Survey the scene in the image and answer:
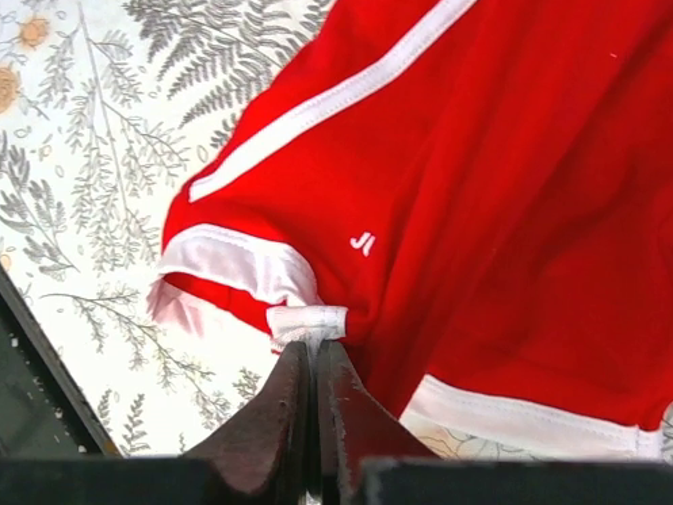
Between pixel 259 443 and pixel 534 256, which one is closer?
pixel 259 443

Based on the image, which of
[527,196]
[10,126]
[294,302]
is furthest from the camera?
[10,126]

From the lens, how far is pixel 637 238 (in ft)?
0.676

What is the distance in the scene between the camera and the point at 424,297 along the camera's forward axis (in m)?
0.177

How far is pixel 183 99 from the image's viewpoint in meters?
0.295

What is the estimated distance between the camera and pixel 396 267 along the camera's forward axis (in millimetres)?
178

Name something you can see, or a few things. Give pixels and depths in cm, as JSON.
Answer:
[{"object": "underwear", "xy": [551, 156], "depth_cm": 20.0}]

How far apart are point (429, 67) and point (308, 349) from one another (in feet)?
0.403

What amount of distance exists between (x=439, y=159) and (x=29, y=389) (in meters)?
0.246

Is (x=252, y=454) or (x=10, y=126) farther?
(x=10, y=126)

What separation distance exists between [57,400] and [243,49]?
0.200 meters

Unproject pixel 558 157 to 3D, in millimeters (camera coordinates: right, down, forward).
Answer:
(75, -32, 202)

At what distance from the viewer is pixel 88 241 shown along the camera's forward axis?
0.301m

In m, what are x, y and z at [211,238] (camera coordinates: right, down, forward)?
(-0.042, -0.004, 0.195)

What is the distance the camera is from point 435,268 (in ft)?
0.595

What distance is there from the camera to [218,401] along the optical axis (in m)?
0.263

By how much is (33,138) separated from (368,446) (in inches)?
12.35

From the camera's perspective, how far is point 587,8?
0.200 m
